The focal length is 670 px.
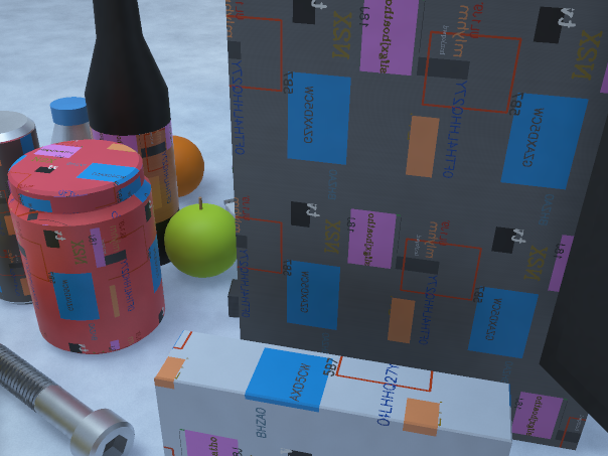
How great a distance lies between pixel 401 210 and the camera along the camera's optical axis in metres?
0.334

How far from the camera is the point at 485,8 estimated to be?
280mm

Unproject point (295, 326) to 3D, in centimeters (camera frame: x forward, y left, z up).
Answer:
(38.6, 0.5, -5.7)

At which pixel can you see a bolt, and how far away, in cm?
(83, 425), 36.0 cm

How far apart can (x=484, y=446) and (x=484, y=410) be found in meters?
0.017

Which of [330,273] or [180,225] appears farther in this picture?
[180,225]

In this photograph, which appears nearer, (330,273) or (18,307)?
(330,273)

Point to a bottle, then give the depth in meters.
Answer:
(130,86), 0.474 meters

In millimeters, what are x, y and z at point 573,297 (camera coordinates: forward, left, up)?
(294, -120, -31)

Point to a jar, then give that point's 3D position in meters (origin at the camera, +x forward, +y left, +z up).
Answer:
[88, 244], at (0.404, 0.130, -0.010)

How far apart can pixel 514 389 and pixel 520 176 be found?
0.132 meters

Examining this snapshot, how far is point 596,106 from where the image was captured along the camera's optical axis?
11.37 inches

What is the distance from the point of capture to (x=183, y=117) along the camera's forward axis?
2.739ft

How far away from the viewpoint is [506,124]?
301 millimetres

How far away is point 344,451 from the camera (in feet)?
0.999

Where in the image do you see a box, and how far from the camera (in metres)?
(334, 442), 0.303 metres

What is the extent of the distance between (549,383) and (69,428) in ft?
0.877

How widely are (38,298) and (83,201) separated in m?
0.085

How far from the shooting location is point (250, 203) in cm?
35.2

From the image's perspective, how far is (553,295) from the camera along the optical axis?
33.9cm
